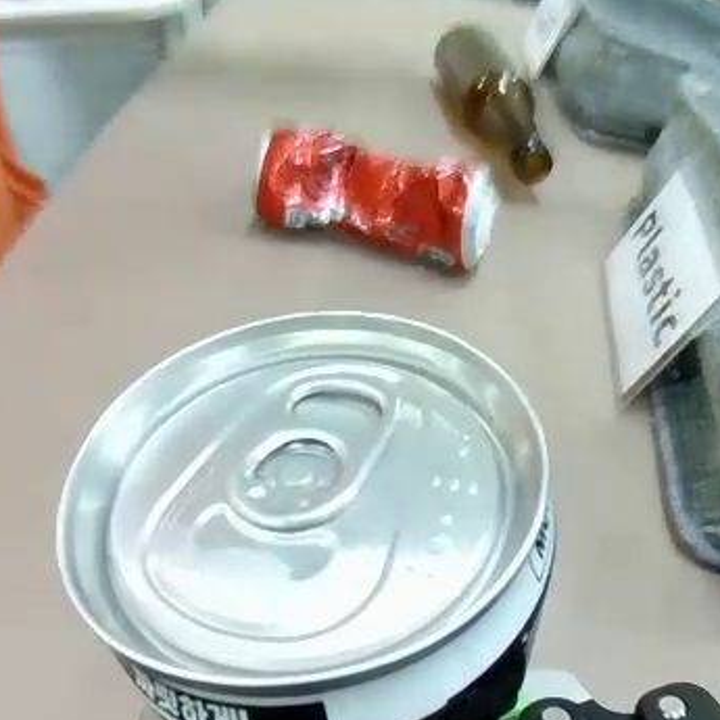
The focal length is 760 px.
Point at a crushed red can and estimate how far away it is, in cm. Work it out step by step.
Position in the image: (426, 211)
Edge pixels: (259, 165), (492, 225)
Size in pixels = √((492 - 259)² + (225 - 165)²) = 241 px
Physical size ≈ 12.5 cm
Distance from the camera = focal length × physical size / size in pixels = 760 × 12.5 / 241 = 39.4 cm
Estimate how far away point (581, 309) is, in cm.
37.8
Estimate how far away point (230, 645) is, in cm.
8.6
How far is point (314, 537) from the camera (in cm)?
9.5
